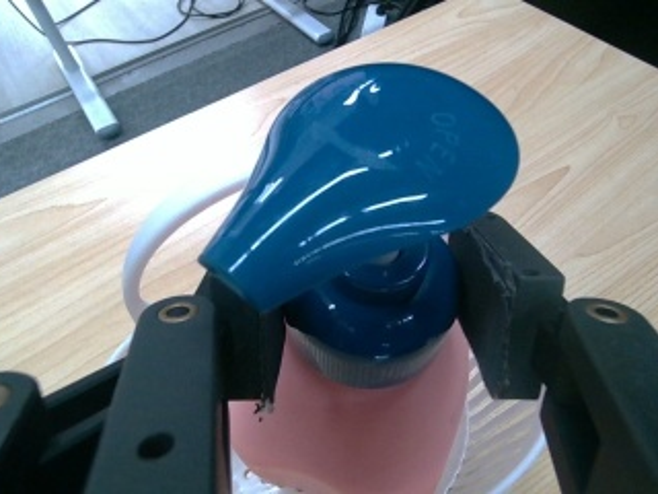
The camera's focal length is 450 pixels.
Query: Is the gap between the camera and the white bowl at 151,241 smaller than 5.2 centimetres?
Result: No
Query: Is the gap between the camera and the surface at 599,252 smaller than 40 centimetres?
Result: Yes
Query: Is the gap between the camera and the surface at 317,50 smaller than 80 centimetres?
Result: No
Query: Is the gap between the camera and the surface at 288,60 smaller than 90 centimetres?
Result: No
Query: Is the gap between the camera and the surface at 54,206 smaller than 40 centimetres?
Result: Yes
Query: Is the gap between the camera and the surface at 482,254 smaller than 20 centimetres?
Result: Yes
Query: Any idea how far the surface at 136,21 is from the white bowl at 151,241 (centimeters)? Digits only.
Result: 187.1
